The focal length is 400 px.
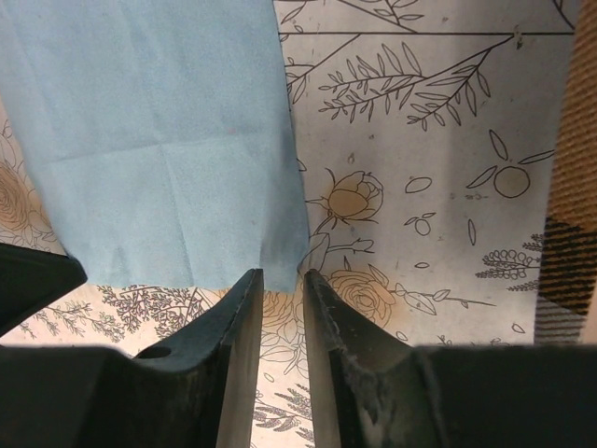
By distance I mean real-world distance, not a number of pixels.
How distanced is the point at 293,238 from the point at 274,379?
0.070 metres

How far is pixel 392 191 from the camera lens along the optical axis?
13.0 centimetres

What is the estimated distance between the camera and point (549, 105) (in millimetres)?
107

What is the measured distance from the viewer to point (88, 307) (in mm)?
209

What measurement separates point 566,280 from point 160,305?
0.163m

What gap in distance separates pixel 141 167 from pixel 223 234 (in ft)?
0.144

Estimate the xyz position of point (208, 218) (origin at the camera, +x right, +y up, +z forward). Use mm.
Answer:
(-36, 2, 160)

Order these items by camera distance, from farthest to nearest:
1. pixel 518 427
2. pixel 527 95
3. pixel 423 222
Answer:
pixel 423 222
pixel 527 95
pixel 518 427

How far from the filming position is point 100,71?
0.154 meters

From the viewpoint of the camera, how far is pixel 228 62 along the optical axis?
13.4 cm

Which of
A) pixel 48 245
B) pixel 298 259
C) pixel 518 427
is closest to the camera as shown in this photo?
pixel 518 427

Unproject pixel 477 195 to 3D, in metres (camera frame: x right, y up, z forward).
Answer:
(0.053, 0.008, 0.121)

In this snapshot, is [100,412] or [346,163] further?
[346,163]

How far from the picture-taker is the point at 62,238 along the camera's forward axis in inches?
7.75

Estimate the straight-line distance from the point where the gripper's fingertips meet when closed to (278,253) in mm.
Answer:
10

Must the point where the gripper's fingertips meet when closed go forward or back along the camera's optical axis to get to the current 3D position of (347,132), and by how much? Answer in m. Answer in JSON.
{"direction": "back", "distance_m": 0.020}

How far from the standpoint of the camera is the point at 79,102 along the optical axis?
16.3cm

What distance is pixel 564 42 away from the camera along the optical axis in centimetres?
10.2

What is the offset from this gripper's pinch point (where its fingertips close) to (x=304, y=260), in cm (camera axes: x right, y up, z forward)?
(0.8, 0.6, 0.2)

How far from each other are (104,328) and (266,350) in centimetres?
9.7

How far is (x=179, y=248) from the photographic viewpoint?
171 mm

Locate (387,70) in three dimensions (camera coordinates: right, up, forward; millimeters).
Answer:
(26, 45, 118)

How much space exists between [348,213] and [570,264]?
7.2cm

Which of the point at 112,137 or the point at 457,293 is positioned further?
the point at 112,137

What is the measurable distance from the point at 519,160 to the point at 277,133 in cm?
7.4

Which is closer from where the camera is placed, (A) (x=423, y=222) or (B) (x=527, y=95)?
(B) (x=527, y=95)

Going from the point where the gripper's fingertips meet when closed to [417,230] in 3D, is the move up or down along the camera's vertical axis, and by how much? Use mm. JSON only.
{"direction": "up", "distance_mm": 18}
